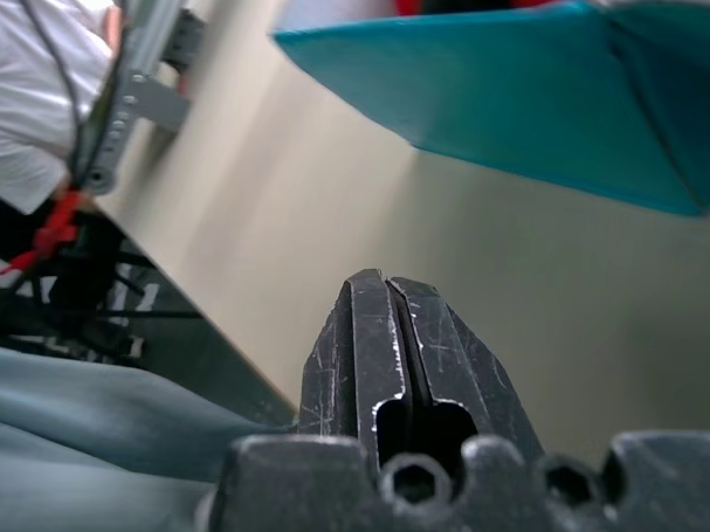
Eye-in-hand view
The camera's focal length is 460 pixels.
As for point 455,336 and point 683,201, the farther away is point 683,201.
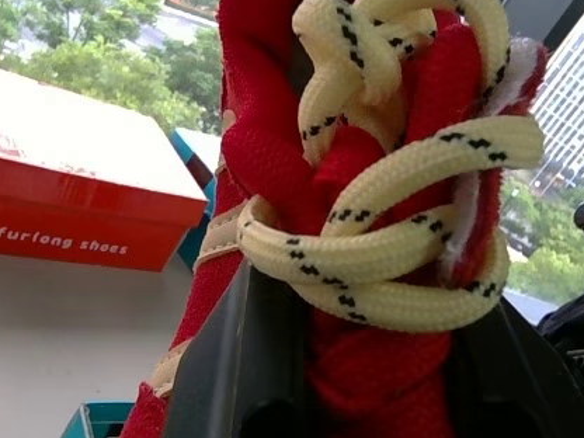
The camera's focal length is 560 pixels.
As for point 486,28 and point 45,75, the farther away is point 45,75.
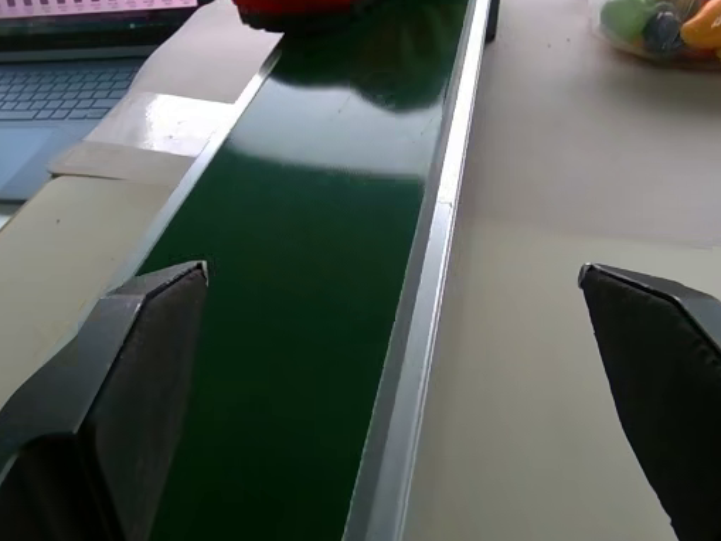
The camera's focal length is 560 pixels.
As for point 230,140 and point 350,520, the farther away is point 230,140.
